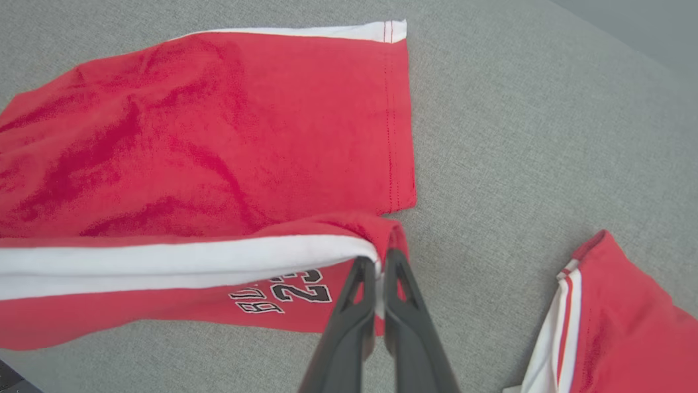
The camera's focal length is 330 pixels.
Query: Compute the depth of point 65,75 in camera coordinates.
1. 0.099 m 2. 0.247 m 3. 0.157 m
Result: 2. 0.247 m
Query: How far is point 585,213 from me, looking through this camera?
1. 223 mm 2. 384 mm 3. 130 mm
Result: 1. 223 mm
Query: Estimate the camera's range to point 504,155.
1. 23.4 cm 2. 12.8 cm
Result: 1. 23.4 cm
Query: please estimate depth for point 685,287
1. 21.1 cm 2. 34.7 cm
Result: 1. 21.1 cm
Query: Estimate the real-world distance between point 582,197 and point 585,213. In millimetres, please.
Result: 12 mm
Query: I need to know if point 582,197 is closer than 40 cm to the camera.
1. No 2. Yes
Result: 2. Yes
